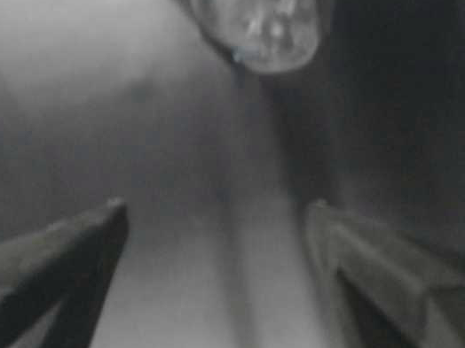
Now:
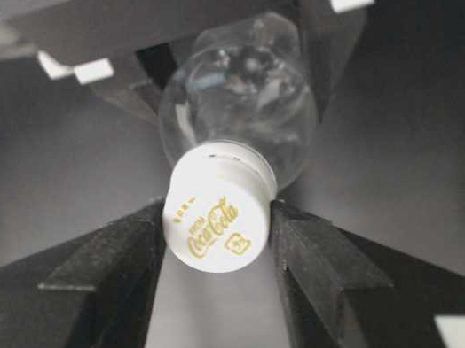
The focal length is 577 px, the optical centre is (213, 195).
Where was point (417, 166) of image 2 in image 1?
[425, 115]
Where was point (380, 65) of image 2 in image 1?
[387, 25]
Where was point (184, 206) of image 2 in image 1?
out of view
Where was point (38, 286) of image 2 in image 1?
on the gripper
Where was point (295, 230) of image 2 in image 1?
on the gripper
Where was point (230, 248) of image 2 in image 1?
out of view
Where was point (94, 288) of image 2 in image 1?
on the gripper
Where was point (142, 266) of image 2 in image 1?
on the gripper
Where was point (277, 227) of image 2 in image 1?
on the gripper
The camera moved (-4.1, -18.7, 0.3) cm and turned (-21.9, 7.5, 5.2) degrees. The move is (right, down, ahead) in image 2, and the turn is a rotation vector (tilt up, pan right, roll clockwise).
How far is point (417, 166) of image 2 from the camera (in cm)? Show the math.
Same point in image 1: (425, 115)
Lens distortion: small
Without the rotation = (425, 115) rotated by (21.9, -7.5, -5.2) degrees = (346, -145)
Parallax in y = -145 - 166 = -311 px
Pixels from centre = -145 - 195 = -340 px
Depth = (focal length × move down - pixels from centre × move ahead) / parallax = (577 × (-18.7) - (-340) × 0.3) / (-311) = (-10789.9 - (-102)) / (-311) = -10687.9 / (-311) = 34.4 cm
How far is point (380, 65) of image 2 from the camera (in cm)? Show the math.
Same point in image 1: (387, 25)
Lens distortion: small
Without the rotation = (387, 25) rotated by (21.9, -7.5, -5.2) degrees = (305, -266)
Parallax in y = -266 - 65 = -331 px
Pixels from centre = -266 - 195 = -461 px
Depth = (focal length × move down - pixels from centre × move ahead) / parallax = (577 × (-18.7) - (-461) × 0.3) / (-331) = (-10789.9 - (-138.3)) / (-331) = -10651.6 / (-331) = 32.2 cm
